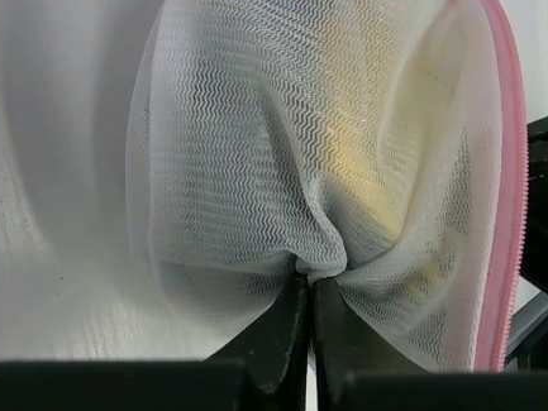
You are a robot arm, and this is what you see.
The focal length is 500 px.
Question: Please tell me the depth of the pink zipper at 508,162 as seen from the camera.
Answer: About 125mm.

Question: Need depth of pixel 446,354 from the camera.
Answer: About 119mm.

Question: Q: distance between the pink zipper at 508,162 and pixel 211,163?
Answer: About 78mm.

